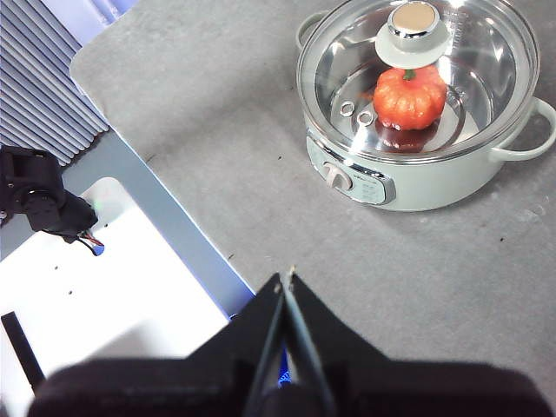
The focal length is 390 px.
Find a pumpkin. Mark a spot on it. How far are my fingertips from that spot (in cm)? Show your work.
Where the fingertips would meet: at (284, 282), depth ≈ 13.4 cm
Pumpkin: at (410, 97), depth ≈ 43.6 cm
Forward = object depth − fingertip depth = 43.6 − 13.4 = 30.2 cm
Right of the fingertips ≈ 13.9 cm
Down from the fingertips ≈ -14.7 cm
Total distance = √(forward² + right² + down²) = √(30.2² + 13.9² + (-14.7)²) = 36.4 cm
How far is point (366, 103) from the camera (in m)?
0.525
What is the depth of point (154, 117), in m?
0.653
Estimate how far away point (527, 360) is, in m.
0.400
